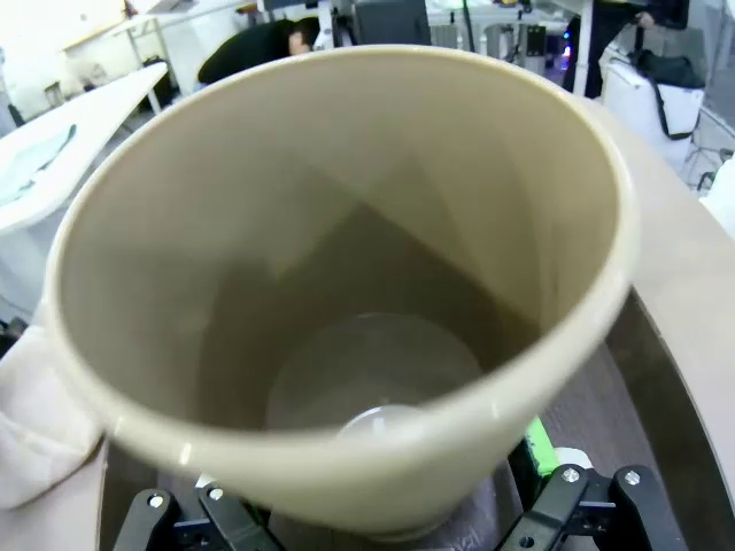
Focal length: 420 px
Measured from the camera, the spot at pixel (33, 156) is 0.614 metres away.
Between the spot at pixel (683, 52) and the spot at pixel (69, 534), the one more in the foreground is the spot at pixel (69, 534).
The z-distance from the camera to the spot at pixel (500, 43) is 1.848 metres.
From the spot at pixel (500, 43) to the spot at pixel (33, 156) it is 2.085 metres.
